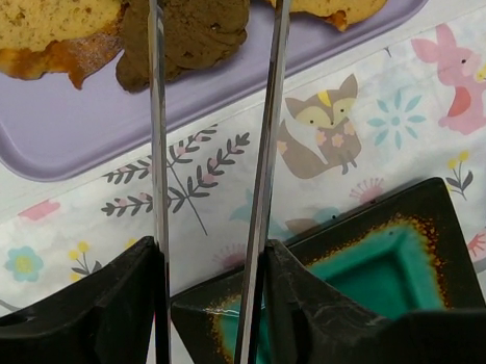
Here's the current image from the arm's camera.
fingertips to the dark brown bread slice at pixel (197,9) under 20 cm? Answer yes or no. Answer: Yes.
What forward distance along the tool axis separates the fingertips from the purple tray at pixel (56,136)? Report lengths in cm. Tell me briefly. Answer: About 12.1 cm.
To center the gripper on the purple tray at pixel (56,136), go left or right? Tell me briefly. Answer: The purple tray at pixel (56,136)? left.
